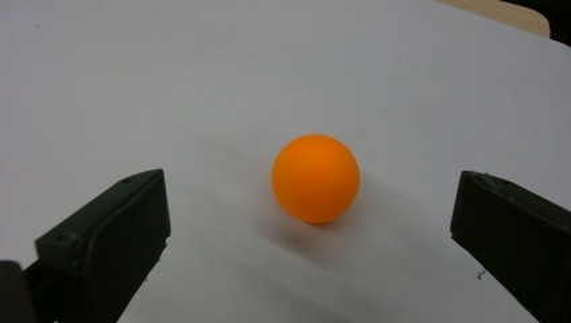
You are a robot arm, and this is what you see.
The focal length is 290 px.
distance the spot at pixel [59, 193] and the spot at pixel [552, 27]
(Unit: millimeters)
451 mm or so.
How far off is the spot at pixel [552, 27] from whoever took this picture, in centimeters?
Estimated at 30.3 cm.
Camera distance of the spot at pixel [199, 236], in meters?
Around 0.141 m.
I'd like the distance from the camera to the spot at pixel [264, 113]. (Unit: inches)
Looks like 7.3 in.
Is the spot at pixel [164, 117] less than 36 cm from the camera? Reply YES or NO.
YES
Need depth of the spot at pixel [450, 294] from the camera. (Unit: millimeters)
Estimated at 131 mm.
